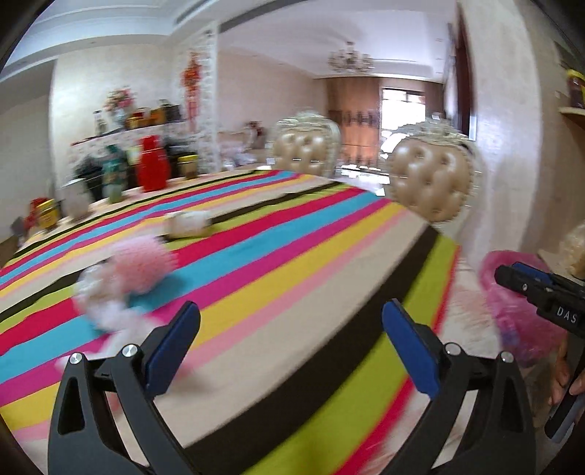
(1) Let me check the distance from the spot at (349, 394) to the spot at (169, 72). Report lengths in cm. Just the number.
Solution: 362.9
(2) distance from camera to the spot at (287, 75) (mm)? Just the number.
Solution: 3986
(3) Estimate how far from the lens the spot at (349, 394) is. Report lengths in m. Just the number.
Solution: 0.151
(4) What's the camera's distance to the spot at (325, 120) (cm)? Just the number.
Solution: 125.1
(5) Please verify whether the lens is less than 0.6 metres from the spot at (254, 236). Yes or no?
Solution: Yes.
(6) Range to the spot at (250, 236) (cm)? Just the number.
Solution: 41.6
